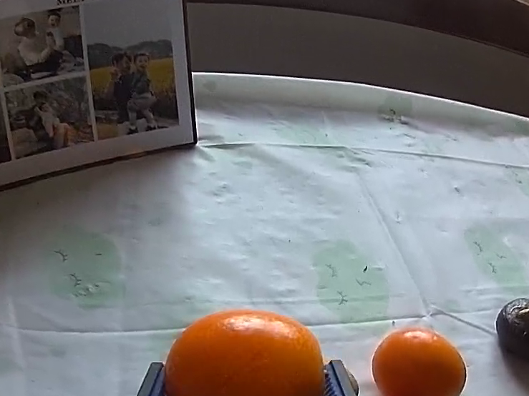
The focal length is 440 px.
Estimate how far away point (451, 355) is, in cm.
17.7
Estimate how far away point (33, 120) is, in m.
0.28
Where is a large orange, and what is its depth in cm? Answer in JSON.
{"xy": [244, 376], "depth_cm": 10.1}
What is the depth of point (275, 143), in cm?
36.4
